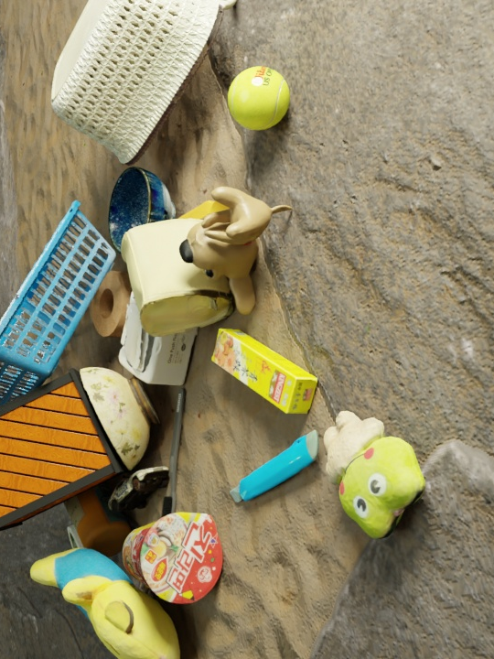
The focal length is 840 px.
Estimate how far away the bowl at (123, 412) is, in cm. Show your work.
Endpoints: (84, 367), (134, 468)
Actual span ≈ 14.4 cm
Span in the image = sqrt((134 - 84)^2 + (468 - 367)^2) = 113 px
Distance from the camera = focal length * actual span / span in the image = 840 * 14.4 / 113 = 107.0 cm
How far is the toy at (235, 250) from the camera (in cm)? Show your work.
Endpoints: (282, 204), (240, 313)
Actual span ≈ 12.5 cm
Span in the image = sqrt((282 - 240)^2 + (313 - 204)^2) = 117 px
Distance from the camera = focal length * actual span / span in the image = 840 * 12.5 / 117 = 89.7 cm
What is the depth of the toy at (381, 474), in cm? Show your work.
Endpoints: (325, 431), (413, 503)
Actual span ≈ 10.1 cm
Span in the image = sqrt((413 - 325)^2 + (503 - 431)^2) = 114 px
Distance from the camera = focal length * actual span / span in the image = 840 * 10.1 / 114 = 74.4 cm
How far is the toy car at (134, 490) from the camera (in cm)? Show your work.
Endpoints: (112, 511), (166, 466)
Actual span ≈ 9.0 cm
Span in the image = sqrt((166 - 112)^2 + (511 - 466)^2) = 70 px
Distance from the camera = focal length * actual span / span in the image = 840 * 9.0 / 70 = 108.0 cm
